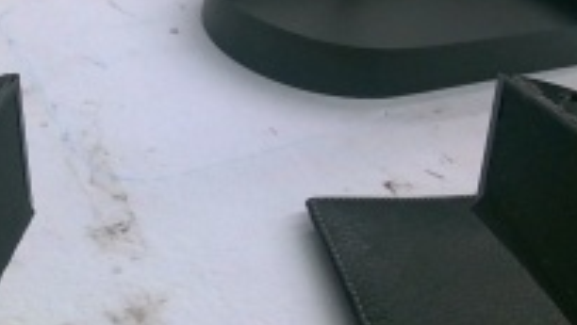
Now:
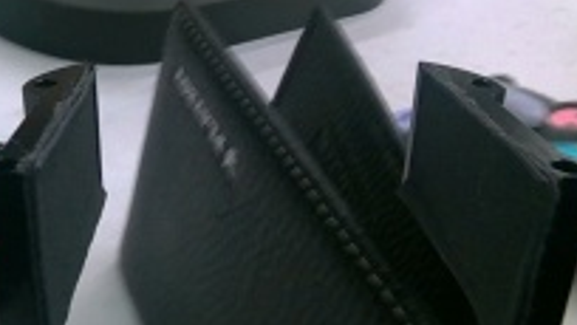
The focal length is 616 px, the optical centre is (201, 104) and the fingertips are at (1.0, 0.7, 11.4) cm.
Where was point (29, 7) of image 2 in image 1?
[278, 40]
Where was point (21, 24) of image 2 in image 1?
[265, 56]
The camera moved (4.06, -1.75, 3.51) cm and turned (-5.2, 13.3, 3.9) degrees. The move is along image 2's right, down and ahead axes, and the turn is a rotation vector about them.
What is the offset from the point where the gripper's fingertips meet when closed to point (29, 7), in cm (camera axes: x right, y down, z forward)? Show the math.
Match in image 1: (278, 40)
Lens distortion: small
With the camera's turn undone = (278, 40) rotated by (5.2, -13.3, -3.9) degrees = (128, -18)
Parallax in x = 128 - 29 = 99 px
Pixels from centre = 128 - 201 = -73 px
Depth = (focal length * move right - pixels from centre * move ahead) / parallax = (616 * 4.06 - (-73) * 3.51) / 99 = (2500.96 - (-256.23)) / 99 = 2757.19 / 99 = 27.9 cm
Right of the camera = (x - centre x) * depth / focal length = (29 - 201) * 27.9 / 616 = -7.8 cm
Down from the camera = (y - centre y) * depth / focal length = (7 - 104) * 27.9 / 616 = -4.4 cm
Offset = (right, down, depth) - fingertips = (-7.8, -4.4, 27.9) - (1.0, 0.7, 11.4) = (-8.8, -5.1, 16.5) cm
Would the fingertips close on that exact spot? no
